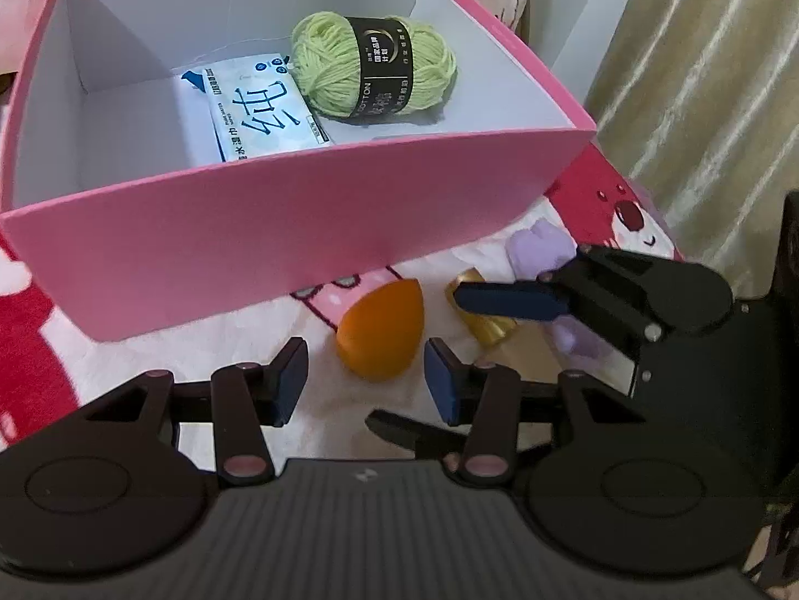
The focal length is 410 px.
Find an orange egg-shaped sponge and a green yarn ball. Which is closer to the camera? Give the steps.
Orange egg-shaped sponge: at (381, 329), depth: about 19.4 cm
Green yarn ball: at (323, 38), depth: about 25.0 cm
Comparison: 19.4 < 25.0
Answer: orange egg-shaped sponge
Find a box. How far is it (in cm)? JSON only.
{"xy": [127, 217], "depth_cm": 10.9}
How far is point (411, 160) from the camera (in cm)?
15.3
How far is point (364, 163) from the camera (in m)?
0.14
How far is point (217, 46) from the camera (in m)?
0.26
